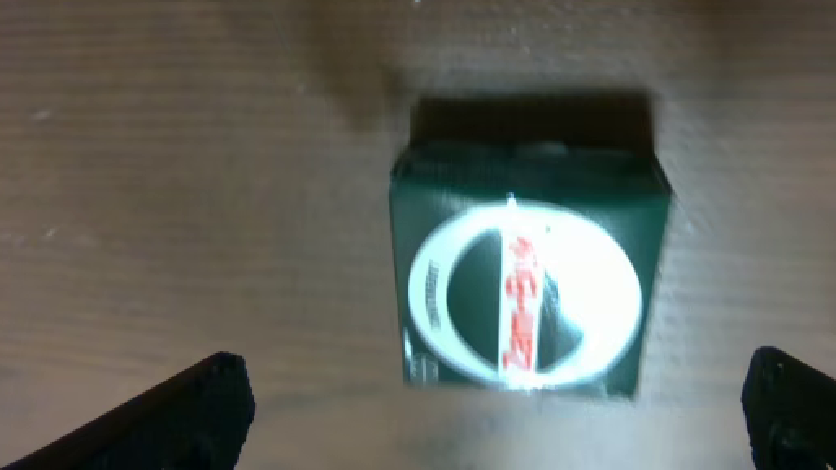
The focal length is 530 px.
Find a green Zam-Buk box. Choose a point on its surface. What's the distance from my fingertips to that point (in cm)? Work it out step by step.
Where the fingertips would meet: at (478, 378), depth ≈ 9.5 cm
Green Zam-Buk box: at (532, 220), depth ≈ 11.5 cm
Forward = object depth − fingertip depth = 11.5 − 9.5 = 2.0 cm
Right of the fingertips ≈ 1.1 cm
Down from the fingertips ≈ -2.7 cm
Distance = √(forward² + right² + down²) = √(2.0² + 1.1² + (-2.7)²) = 3.5 cm
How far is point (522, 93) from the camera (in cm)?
12.8
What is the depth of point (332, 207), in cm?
14.9
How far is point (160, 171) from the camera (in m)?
0.15
